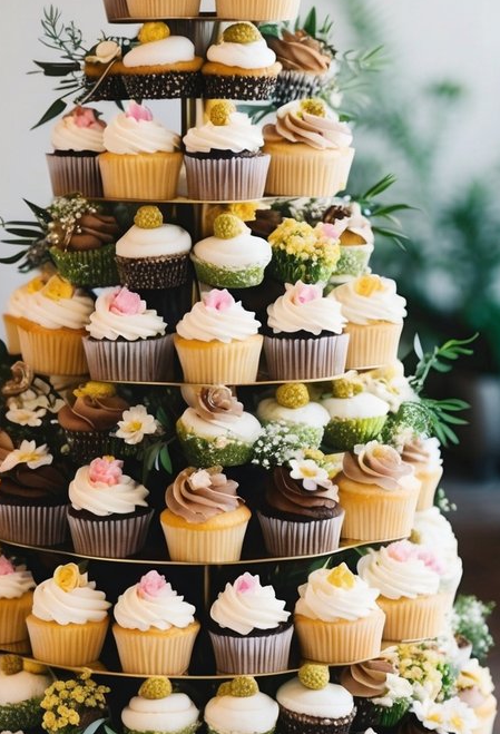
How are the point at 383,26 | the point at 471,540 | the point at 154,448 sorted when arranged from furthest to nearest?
the point at 383,26, the point at 471,540, the point at 154,448

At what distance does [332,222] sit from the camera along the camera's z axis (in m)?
2.27

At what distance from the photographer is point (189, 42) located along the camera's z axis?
7.15 ft

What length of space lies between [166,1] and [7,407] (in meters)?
0.68

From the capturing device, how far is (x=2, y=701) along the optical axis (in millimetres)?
2199

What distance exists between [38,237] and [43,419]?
0.31m

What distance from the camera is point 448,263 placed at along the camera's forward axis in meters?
6.55

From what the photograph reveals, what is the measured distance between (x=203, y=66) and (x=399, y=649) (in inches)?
36.9

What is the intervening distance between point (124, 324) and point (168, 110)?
5.23 m

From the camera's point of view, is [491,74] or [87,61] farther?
[491,74]

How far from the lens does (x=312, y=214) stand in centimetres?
231

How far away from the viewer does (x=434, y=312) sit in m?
6.54

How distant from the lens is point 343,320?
2221mm

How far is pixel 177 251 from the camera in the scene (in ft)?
7.10

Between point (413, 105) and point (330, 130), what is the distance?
462cm

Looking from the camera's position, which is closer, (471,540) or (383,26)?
(471,540)

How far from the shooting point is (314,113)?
2250mm

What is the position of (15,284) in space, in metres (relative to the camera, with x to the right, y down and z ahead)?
(-1.14, -0.40, 7.10)

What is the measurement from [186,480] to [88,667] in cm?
32

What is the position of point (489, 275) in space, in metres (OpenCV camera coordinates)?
(1.06, -0.41, 6.54)

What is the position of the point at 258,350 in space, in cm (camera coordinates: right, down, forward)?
(1, -2, 217)

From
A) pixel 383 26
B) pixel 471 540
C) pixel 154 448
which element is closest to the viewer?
pixel 154 448

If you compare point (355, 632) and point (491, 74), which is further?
point (491, 74)
